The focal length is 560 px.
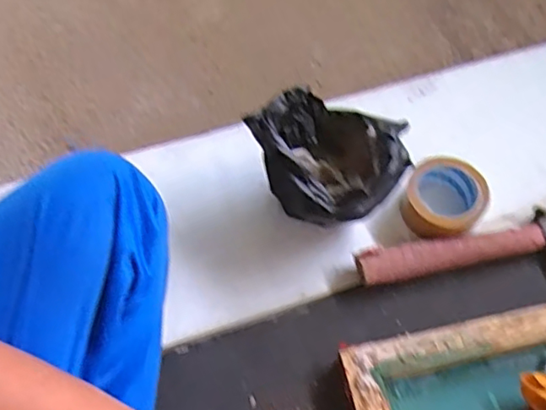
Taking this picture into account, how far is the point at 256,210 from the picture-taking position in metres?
0.713

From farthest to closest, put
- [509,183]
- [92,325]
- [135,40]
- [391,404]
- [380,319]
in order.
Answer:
[135,40], [509,183], [380,319], [391,404], [92,325]

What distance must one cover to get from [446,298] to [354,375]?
15.1 centimetres

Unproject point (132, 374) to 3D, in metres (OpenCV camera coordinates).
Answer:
(-0.129, 0.156, 0.519)

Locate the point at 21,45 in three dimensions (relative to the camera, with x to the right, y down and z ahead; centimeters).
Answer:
(-39.2, -24.8, 89.2)

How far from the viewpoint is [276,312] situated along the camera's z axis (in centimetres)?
66.1

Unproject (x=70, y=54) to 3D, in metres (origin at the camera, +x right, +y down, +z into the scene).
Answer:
(-0.314, -0.232, 0.884)

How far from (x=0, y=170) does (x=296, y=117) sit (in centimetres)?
42.4

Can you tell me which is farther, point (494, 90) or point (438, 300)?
point (494, 90)

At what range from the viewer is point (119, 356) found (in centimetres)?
51.0

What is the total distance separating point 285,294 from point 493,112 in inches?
15.47

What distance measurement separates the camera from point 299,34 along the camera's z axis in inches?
37.62

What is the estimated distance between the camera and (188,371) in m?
0.620

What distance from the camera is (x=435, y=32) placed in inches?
34.91

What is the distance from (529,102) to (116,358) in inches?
25.10

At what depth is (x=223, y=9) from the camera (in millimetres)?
968

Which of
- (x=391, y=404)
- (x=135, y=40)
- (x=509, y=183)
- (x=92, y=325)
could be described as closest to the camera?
(x=92, y=325)

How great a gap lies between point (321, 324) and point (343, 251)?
0.091 metres

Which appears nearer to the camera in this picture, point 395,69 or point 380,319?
point 380,319

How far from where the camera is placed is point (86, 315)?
1.626ft

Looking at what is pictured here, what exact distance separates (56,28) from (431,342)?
2.382 ft

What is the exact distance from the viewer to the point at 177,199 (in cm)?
72.5

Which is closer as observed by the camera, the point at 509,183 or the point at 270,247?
the point at 270,247
